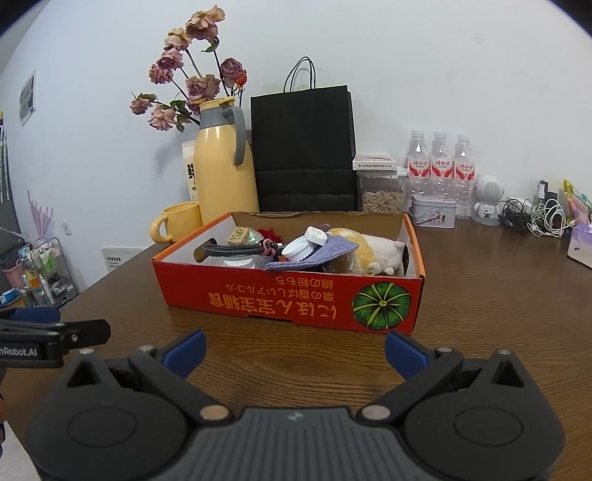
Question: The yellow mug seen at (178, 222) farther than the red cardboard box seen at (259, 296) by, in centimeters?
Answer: 29.4cm behind.

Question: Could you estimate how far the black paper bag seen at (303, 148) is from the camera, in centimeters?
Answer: 62.0cm or so.

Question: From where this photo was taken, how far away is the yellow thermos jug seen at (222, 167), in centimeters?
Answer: Roughly 54.1cm.

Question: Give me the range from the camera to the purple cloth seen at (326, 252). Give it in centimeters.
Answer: Approximately 28.6cm.

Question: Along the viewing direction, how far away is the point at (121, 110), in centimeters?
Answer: Looks like 80.7cm.

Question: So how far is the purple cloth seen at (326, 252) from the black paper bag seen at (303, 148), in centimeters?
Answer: I'd say 42.9cm.

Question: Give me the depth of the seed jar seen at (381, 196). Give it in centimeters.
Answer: 59.7cm, roughly.

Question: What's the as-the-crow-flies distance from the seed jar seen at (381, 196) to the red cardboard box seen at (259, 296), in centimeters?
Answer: Around 42.6cm, point to point.

